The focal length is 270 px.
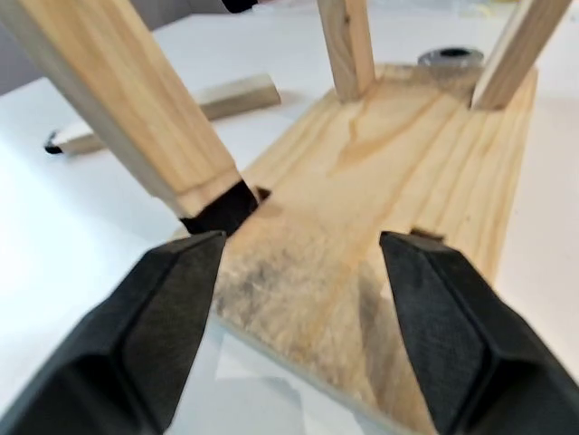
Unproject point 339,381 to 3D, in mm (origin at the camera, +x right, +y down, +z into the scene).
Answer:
(16, 52, 96)

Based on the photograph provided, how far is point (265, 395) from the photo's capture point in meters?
0.109

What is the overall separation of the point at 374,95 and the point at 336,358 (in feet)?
0.679

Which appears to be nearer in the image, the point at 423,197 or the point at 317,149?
the point at 423,197

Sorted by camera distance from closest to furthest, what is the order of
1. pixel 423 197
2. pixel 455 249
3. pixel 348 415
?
pixel 455 249, pixel 348 415, pixel 423 197

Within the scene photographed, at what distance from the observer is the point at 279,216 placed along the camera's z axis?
15.2cm

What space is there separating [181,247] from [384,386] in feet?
0.260

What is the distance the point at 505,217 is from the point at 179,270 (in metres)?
0.141

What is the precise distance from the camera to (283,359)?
0.108m

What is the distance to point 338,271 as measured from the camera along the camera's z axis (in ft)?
0.399

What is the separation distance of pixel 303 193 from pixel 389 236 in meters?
0.080

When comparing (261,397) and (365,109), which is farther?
(365,109)

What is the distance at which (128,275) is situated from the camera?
0.064m

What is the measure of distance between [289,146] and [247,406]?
6.32 inches

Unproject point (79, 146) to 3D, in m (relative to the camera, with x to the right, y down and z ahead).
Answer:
(-0.224, -0.088, 0.287)

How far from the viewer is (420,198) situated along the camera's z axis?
145 millimetres

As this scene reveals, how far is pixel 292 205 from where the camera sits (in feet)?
0.515

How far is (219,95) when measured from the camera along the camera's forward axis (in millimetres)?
283

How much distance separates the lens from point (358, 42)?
0.669 feet

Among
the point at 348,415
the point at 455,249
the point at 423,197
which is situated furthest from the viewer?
the point at 423,197

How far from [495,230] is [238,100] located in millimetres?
250

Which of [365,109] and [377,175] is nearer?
[377,175]

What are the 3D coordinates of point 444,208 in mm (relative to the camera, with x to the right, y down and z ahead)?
(76, -11, 138)
